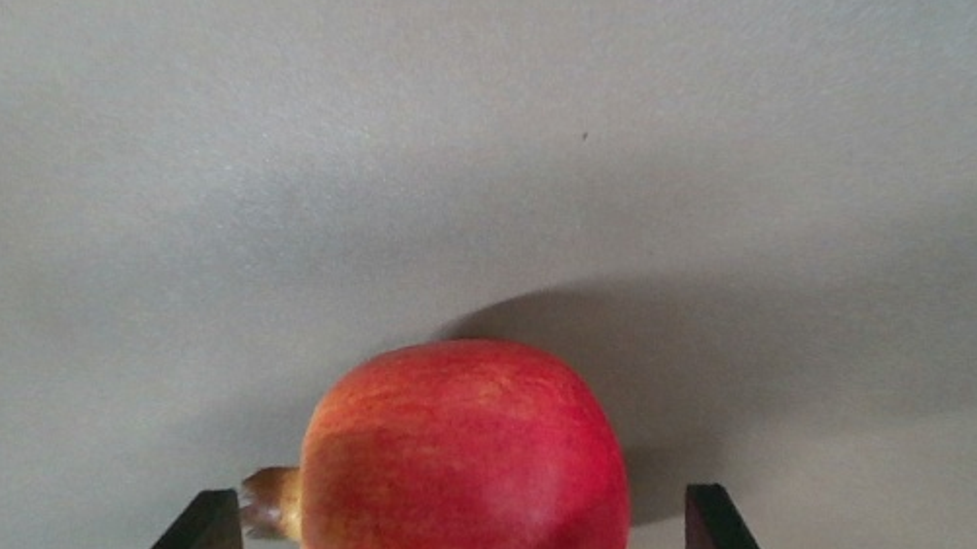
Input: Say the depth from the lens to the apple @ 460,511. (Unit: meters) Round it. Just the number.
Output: 0.15
